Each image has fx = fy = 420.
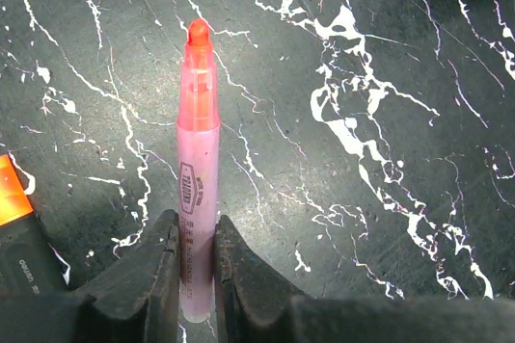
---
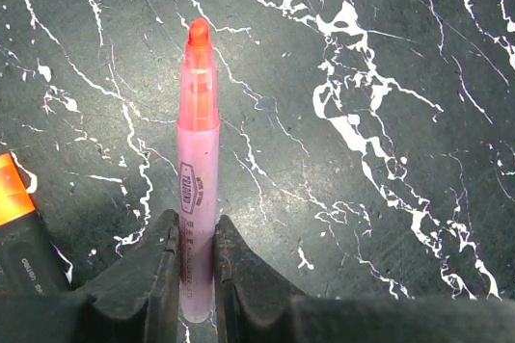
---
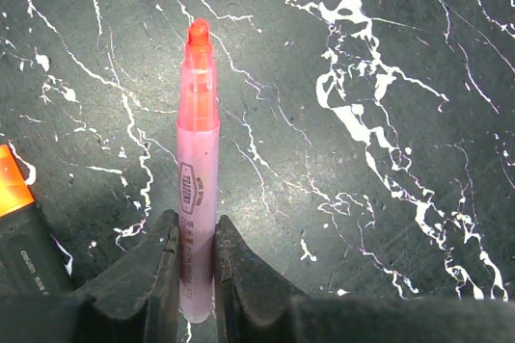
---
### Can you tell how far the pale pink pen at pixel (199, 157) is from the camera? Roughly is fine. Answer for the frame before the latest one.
Estimated at 11 cm.

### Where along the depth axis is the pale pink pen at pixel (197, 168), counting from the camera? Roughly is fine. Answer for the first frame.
Its depth is about 11 cm.

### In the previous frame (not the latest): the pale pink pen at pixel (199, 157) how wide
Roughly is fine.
Best guess: 1 cm.

